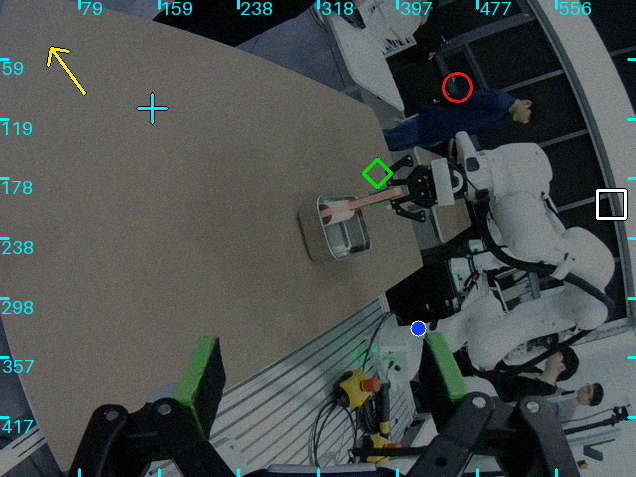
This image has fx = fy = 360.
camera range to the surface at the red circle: 445.3 cm.
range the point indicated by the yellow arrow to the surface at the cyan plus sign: 18.3 cm.
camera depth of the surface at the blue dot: 107.0 cm.
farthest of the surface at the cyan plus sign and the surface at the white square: The surface at the white square.
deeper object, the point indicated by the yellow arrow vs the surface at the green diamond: The surface at the green diamond.
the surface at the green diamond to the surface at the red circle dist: 427.8 cm.
